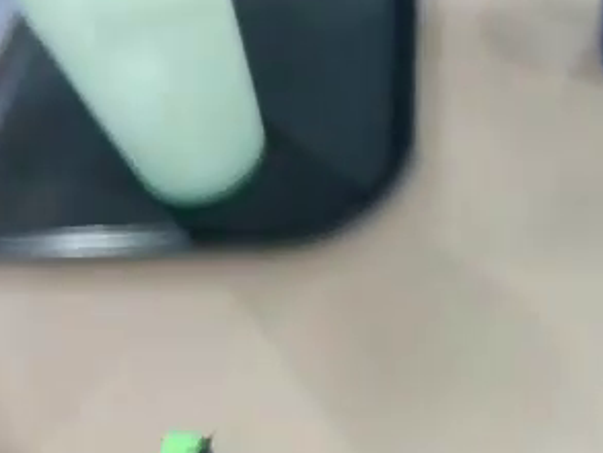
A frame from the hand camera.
the point at (x=414, y=414) vs the point at (x=507, y=157), which is further away
point at (x=507, y=157)
What is the depth value of the point at (x=200, y=297) in centimetres?
33.2
Camera distance of the point at (x=215, y=134) in centimetres?
32.8
Seen from the camera, which is farther off, the point at (x=466, y=408) or the point at (x=375, y=233)?
point at (x=375, y=233)
Next, the distance between the point at (x=414, y=414) and the point at (x=375, y=233). Use centimetres.
8.7
What's the camera depth reading for the point at (x=270, y=449) in centimetres?
28.7
What's the as-the-crow-flies distance from the point at (x=507, y=157) to the point at (x=466, y=408) in centimetres?
12.5
